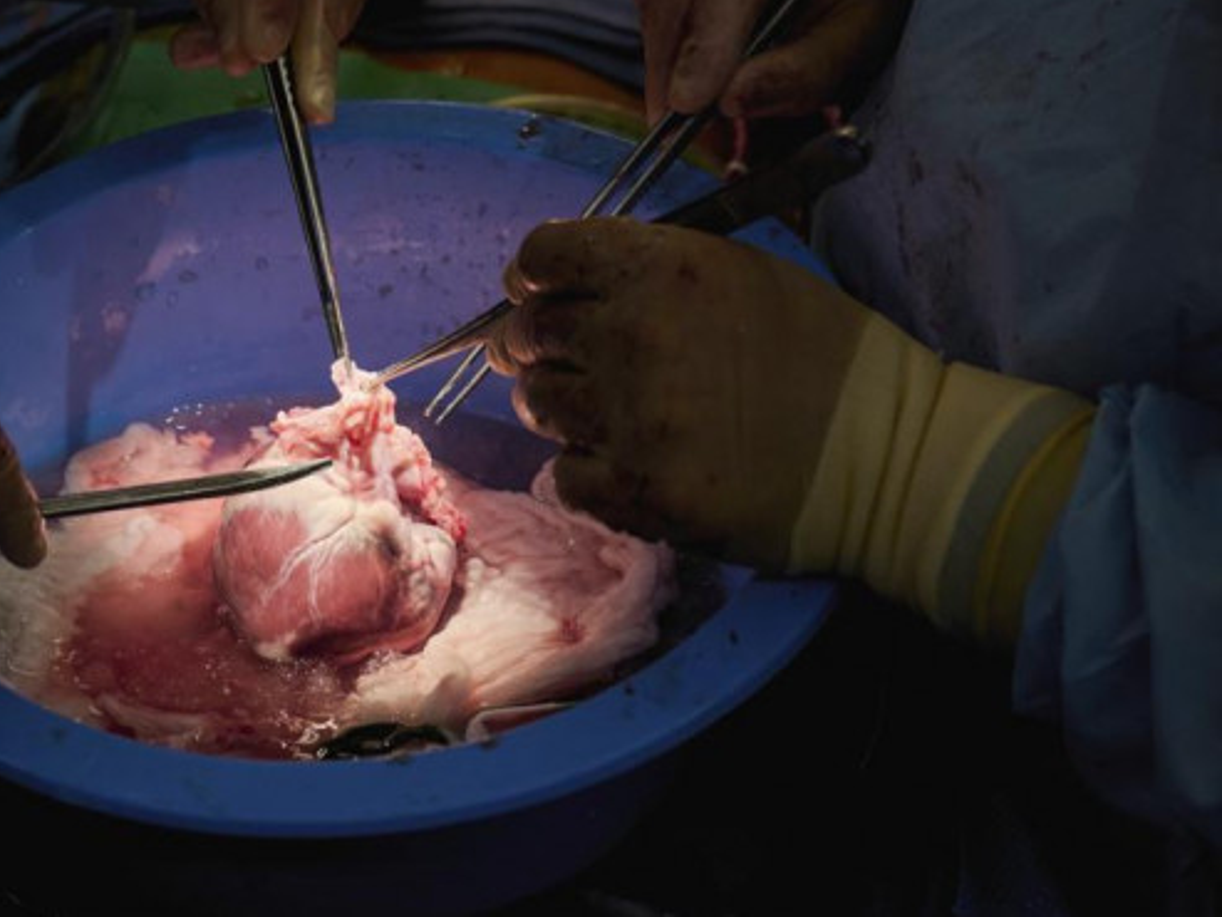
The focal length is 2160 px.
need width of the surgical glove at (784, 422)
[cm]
roughly 9.4 cm

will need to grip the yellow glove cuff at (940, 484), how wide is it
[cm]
roughly 8.9 cm

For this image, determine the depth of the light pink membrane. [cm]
roughly 81.0 cm

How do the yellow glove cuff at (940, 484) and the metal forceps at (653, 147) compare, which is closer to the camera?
the yellow glove cuff

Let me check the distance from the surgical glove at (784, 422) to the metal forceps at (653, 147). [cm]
roughly 16.8 cm

